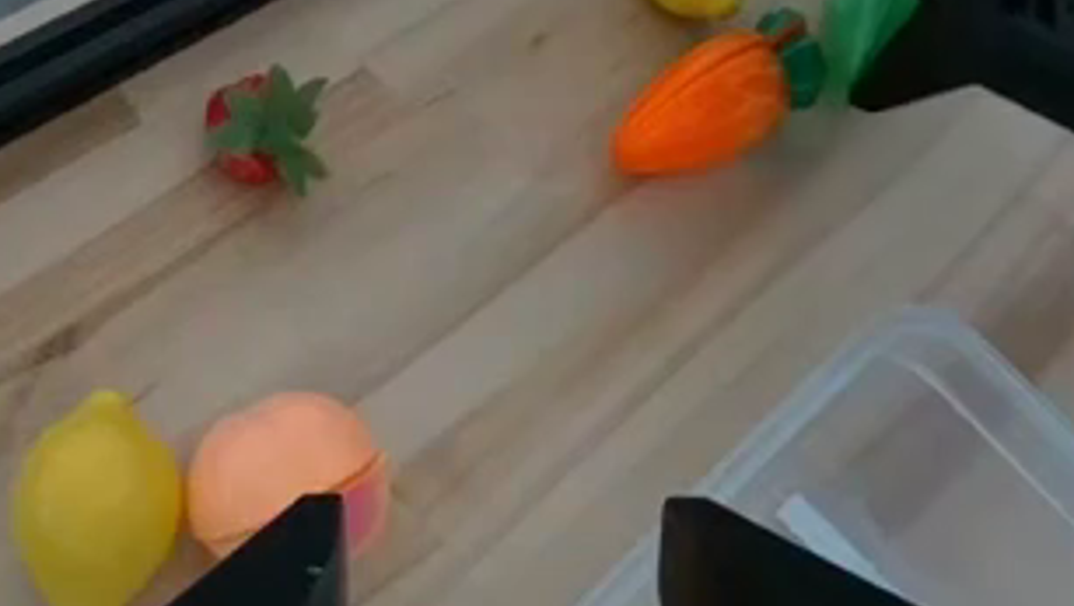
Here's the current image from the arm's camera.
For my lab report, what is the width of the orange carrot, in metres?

0.039 metres

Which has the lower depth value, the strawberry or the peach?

the peach

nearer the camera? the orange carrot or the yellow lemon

the yellow lemon

